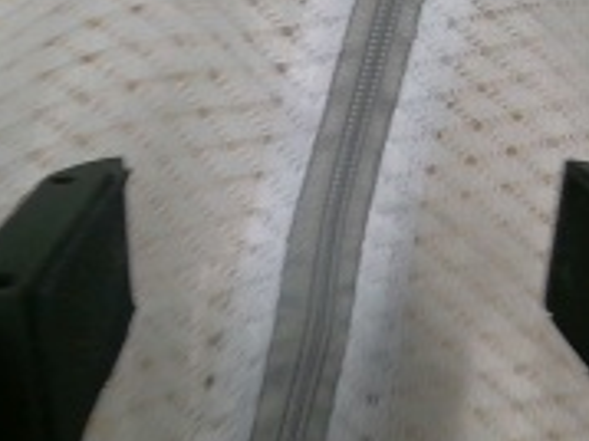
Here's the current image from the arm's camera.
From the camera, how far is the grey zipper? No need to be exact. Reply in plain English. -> It's 13 centimeters away.
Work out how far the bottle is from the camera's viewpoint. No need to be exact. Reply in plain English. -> I can't see the bottle here.
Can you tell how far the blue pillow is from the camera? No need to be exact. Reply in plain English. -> I can't find the blue pillow in this picture.
